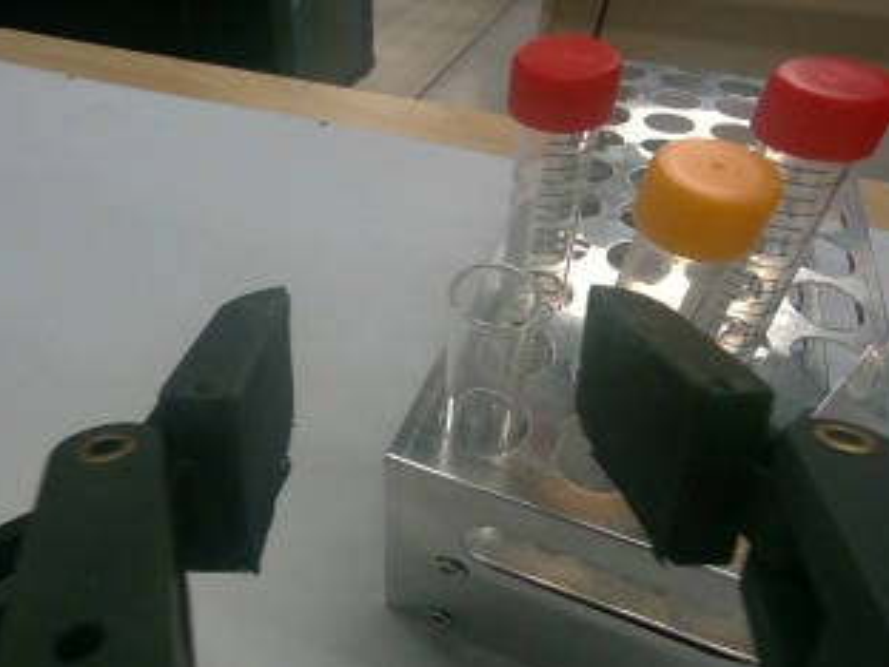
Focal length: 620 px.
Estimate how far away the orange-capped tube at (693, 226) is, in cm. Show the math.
Real size ~ 1.9 cm
Opposite edges: (635, 201), (748, 250)
Size in the image = sqrt((748 - 635)**2 + (250 - 201)**2) = 123 px
Distance = focal length * real size / size in the image = 620 * 1.9 / 123 = 9.6 cm
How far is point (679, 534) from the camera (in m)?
0.077
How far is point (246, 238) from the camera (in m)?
0.302
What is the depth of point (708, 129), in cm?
23.4
